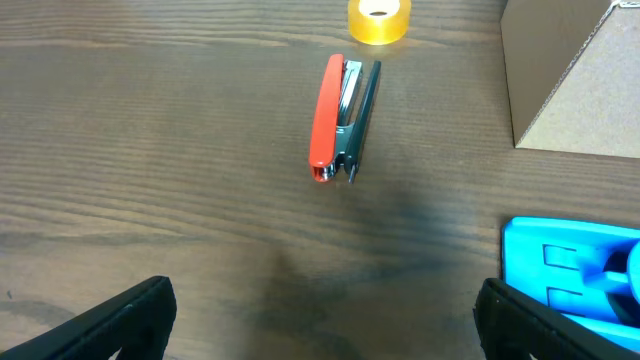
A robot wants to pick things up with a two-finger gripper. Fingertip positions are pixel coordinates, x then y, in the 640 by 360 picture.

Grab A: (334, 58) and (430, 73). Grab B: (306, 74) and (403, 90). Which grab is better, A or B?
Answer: B

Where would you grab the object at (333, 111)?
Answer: [[306, 110], [384, 120]]

